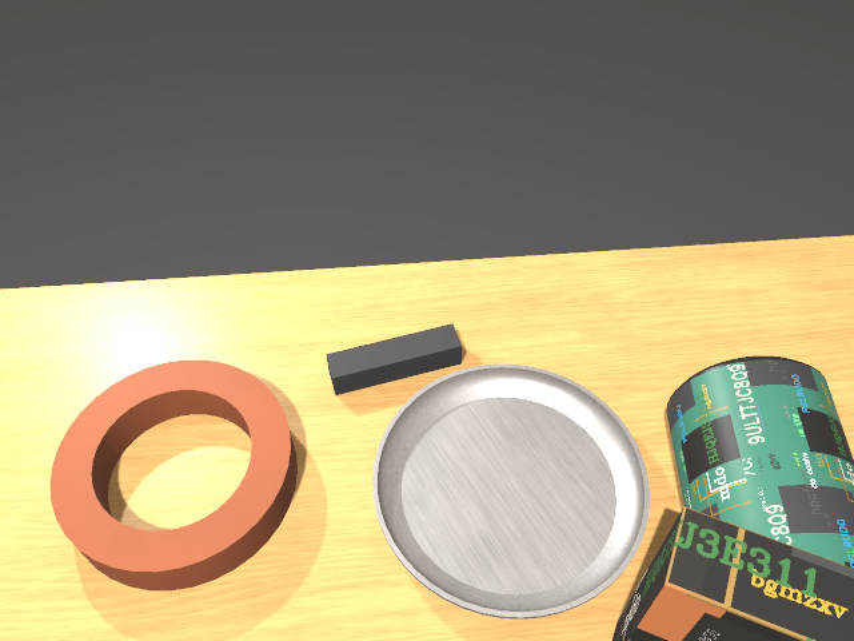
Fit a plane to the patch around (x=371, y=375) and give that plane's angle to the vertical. 1°
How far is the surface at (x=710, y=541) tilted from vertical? 90°
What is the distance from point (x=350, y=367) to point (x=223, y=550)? 11.5 cm
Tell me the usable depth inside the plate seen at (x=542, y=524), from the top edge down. 1.1 cm
